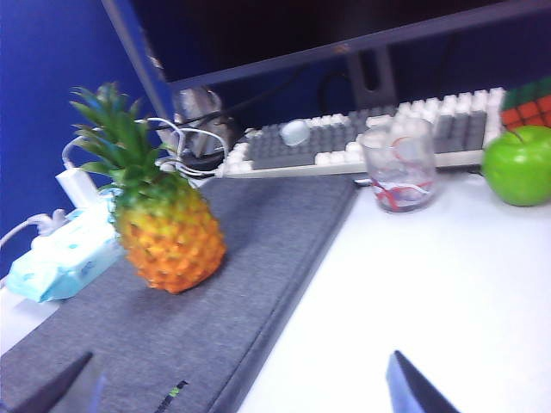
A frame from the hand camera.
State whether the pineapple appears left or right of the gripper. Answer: left
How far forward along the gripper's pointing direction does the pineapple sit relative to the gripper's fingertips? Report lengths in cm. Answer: 25.8
